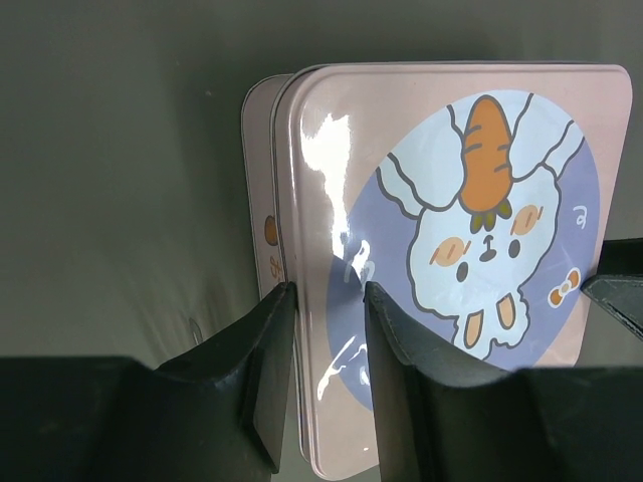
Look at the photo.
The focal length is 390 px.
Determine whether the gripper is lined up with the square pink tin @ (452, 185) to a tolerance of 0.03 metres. No
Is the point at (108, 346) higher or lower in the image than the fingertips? Lower
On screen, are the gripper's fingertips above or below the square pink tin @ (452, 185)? Below
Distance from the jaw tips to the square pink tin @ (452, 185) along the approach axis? Approx. 3.9 centimetres
